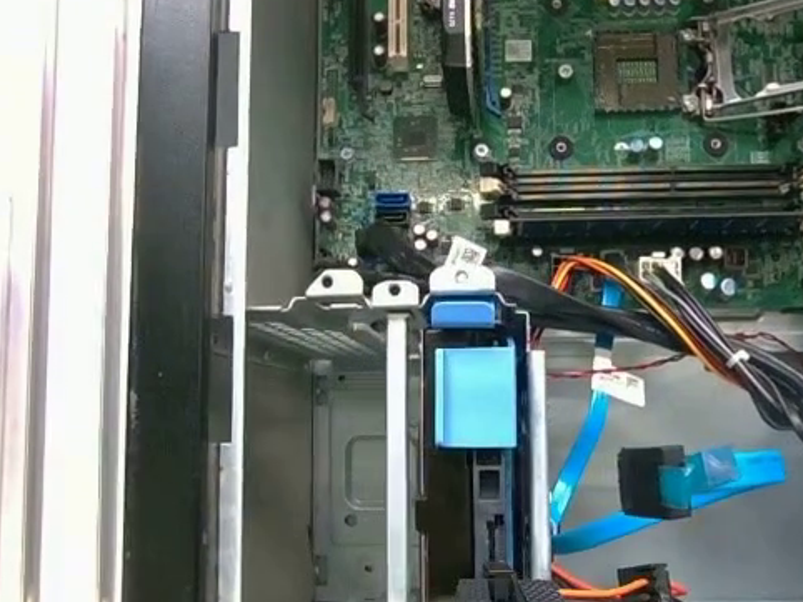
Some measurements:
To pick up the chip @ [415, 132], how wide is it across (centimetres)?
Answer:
Probably around 2.1cm.
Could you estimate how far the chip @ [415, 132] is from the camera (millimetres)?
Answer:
325mm from the camera.
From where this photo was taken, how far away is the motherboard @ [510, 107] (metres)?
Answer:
It's about 0.325m away.
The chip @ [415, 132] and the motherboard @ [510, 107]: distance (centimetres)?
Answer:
The distance is about 4.8cm.
